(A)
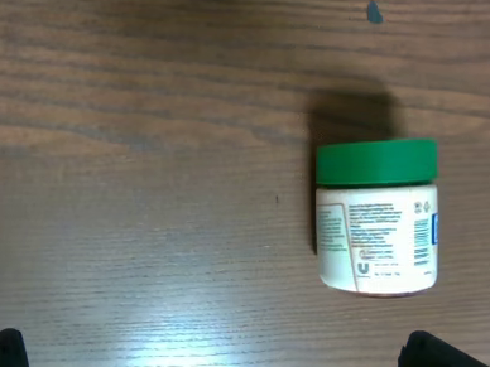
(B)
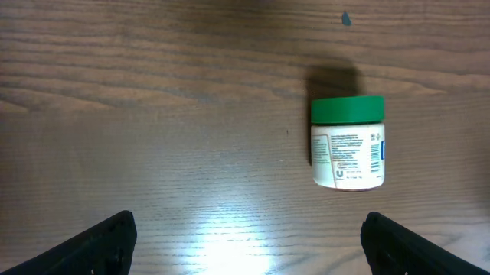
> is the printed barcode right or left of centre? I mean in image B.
right
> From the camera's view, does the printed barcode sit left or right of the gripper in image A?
right
